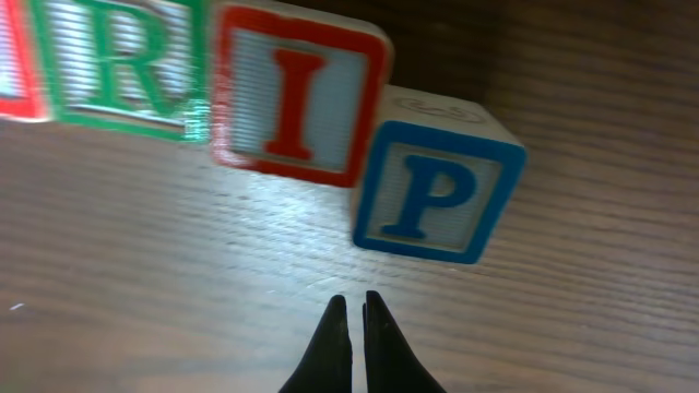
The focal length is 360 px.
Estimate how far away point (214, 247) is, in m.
0.12
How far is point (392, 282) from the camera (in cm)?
12.2
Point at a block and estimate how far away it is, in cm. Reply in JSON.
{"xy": [448, 158], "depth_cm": 6.9}
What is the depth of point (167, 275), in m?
0.12
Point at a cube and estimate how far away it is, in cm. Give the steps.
Pixel: (122, 45)
Opposite edges: (46, 70), (205, 70)
Span in pixels = 205 − 46 = 159 px
Real span ≈ 2.8 cm
Depth = focal length × real span ÷ span in pixels = 360 × 2.8 ÷ 159 = 6.3 cm
